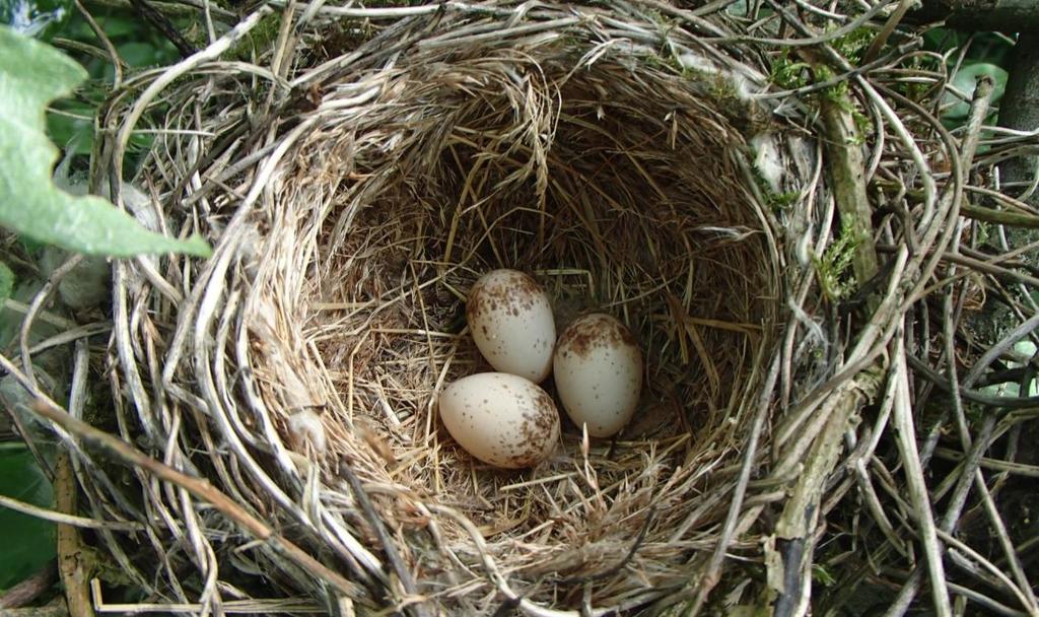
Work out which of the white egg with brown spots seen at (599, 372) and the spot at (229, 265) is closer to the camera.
spot at (229, 265)
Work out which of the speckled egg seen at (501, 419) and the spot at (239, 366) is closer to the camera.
spot at (239, 366)
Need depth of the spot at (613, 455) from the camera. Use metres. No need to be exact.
0.23
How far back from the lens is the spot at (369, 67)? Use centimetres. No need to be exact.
20
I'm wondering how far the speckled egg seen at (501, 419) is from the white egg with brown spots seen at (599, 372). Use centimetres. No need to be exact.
2
